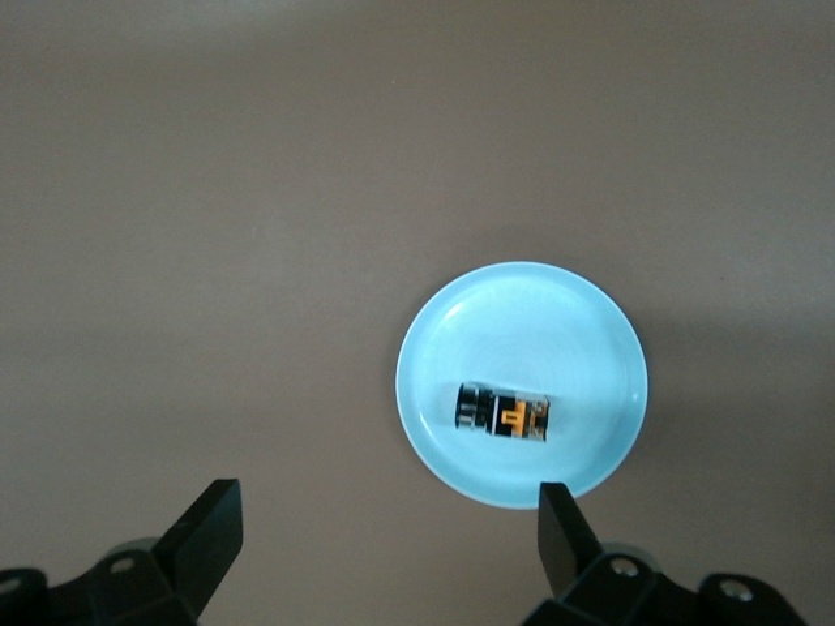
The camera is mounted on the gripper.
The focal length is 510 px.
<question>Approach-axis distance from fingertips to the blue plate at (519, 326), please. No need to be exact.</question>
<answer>0.23 m forward.</answer>
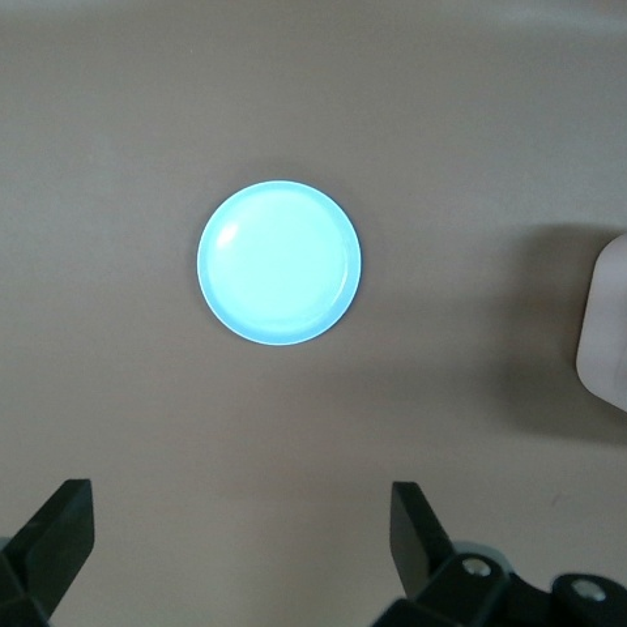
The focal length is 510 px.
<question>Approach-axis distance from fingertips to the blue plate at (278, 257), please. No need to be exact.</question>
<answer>0.43 m forward.</answer>
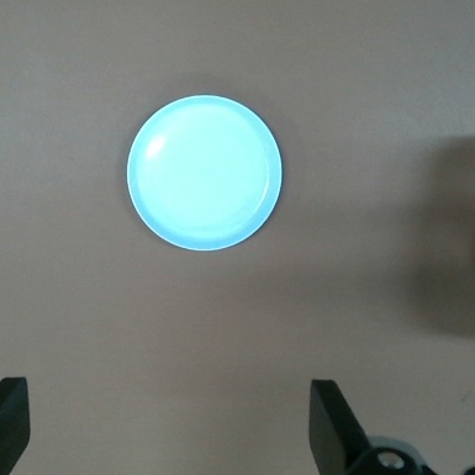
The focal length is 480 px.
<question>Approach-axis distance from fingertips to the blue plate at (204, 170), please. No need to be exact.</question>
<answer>0.43 m forward.</answer>
